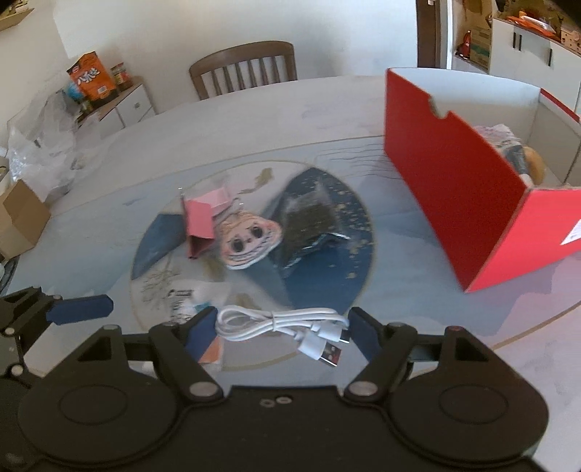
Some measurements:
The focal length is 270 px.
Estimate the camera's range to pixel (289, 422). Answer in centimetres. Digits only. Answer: 4.6
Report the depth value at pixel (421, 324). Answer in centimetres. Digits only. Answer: 17.5
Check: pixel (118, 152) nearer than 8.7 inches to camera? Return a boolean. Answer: False
